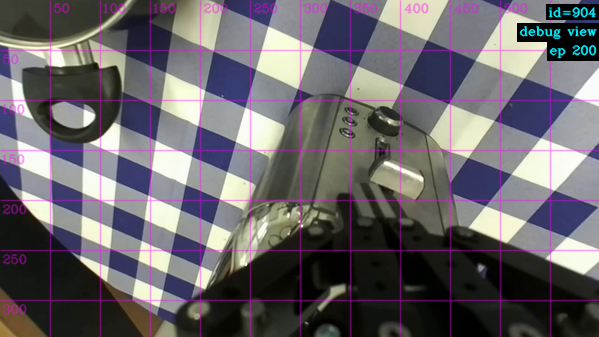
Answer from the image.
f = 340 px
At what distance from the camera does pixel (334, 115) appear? about 10.4 inches
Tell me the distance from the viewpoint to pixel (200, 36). about 12.5 inches
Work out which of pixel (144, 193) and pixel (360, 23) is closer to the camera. pixel (360, 23)
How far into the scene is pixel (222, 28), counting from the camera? about 12.2 inches
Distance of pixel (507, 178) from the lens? about 12.6 inches
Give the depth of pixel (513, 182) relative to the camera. about 12.7 inches
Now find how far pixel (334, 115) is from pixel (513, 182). about 7.5 inches
